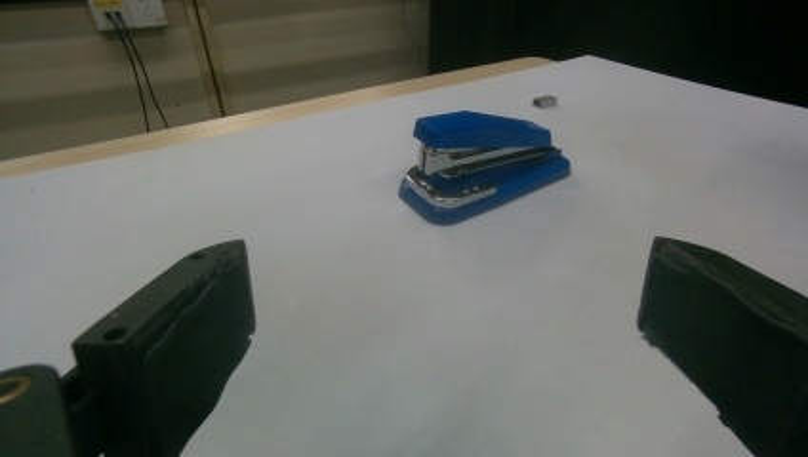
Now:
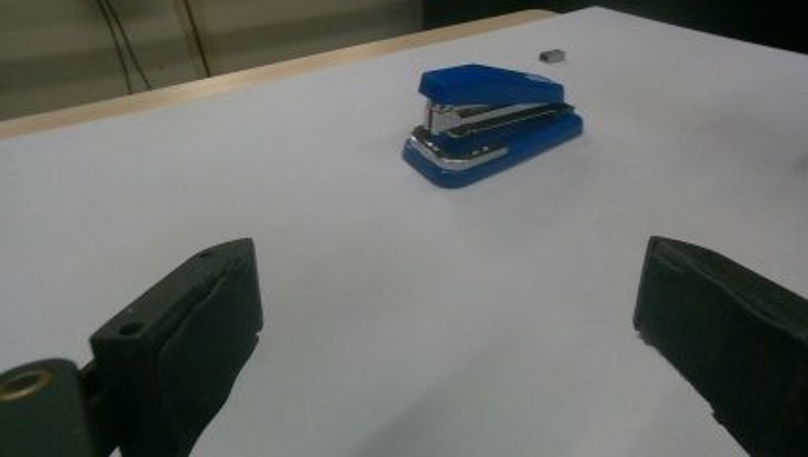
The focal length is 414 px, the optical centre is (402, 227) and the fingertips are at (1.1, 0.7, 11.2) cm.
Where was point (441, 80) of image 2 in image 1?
[433, 125]
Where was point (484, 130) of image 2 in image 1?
[474, 171]
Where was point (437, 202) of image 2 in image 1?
[429, 238]
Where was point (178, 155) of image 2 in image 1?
[190, 190]
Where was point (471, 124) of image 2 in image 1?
[462, 166]
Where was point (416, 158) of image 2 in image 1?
[411, 197]
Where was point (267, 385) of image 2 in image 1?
[257, 405]
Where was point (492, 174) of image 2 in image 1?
[482, 212]
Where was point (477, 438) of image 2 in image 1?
out of view
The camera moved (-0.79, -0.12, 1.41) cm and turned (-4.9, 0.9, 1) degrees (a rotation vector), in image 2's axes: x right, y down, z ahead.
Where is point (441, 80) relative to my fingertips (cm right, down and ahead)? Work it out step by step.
Match in image 1: (433, 125)
Lens distortion: small
With the camera's turn undone = (433, 125) rotated by (4.9, -0.9, -1) degrees = (425, 86)
Parallax in x = 425 - 441 = -16 px
Pixels from centre = 425 - 402 = 23 px
Depth = (focal length * move right - pixels from centre * move ahead) / parallax = (414 * (-0.79) - 23 * 1.41) / (-16) = (-327.06 - 32.43) / (-16) = -359.49 / (-16) = 22.5 cm
Right of the camera = (x - centre x) * depth / focal length = (441 - 402) * 22.5 / 414 = 2.1 cm
Down from the camera = (y - centre y) * depth / focal length = (80 - 227) * 22.5 / 414 = -8.0 cm
Offset = (right, down, depth) - fingertips = (2.1, -8.0, 22.5) - (1.1, 0.7, 11.2) = (1.0, -8.7, 11.3) cm
Between the fingers? no
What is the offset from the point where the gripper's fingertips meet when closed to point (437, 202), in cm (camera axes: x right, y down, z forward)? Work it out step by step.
Match in image 1: (429, 238)
Lens distortion: small
With the camera's turn undone = (429, 238) rotated by (4.9, -0.9, -1) degrees = (422, 202)
Parallax in x = 422 - 437 = -15 px
Pixels from centre = 422 - 402 = 20 px
Depth = (focal length * move right - pixels from centre * move ahead) / parallax = (414 * (-0.79) - 20 * 1.41) / (-15) = (-327.06 - 28.2) / (-15) = -355.26 / (-15) = 23.7 cm
Right of the camera = (x - centre x) * depth / focal length = (437 - 402) * 23.7 / 414 = 2.0 cm
Down from the camera = (y - centre y) * depth / focal length = (202 - 227) * 23.7 / 414 = -1.4 cm
Offset = (right, down, depth) - fingertips = (2.0, -1.4, 23.7) - (1.1, 0.7, 11.2) = (0.9, -2.1, 12.5) cm
Between the fingers? no
